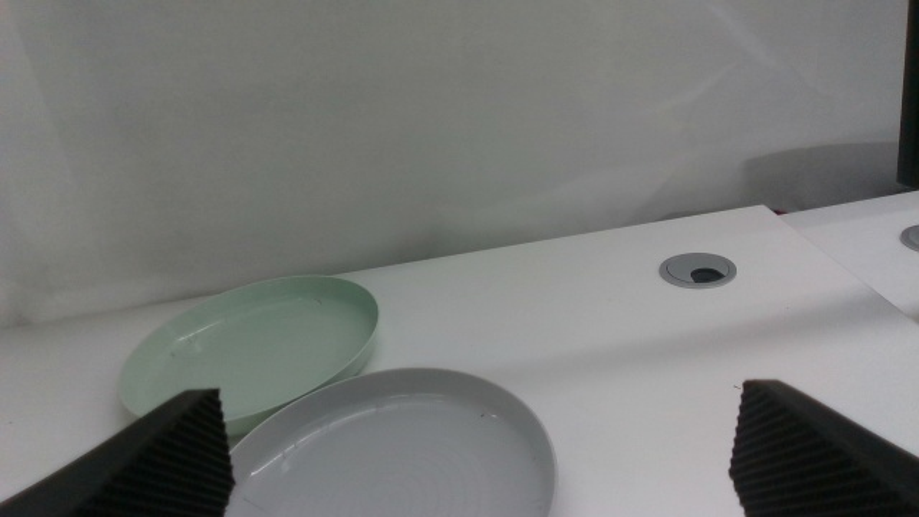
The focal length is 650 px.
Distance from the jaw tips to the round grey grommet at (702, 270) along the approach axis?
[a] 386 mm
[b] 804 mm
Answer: a
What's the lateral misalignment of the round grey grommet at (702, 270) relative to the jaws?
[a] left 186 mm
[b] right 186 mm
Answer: b
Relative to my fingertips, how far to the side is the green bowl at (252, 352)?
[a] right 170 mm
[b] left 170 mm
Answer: b
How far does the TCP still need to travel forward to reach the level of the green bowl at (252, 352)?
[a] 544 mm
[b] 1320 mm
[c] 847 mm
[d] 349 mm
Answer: d
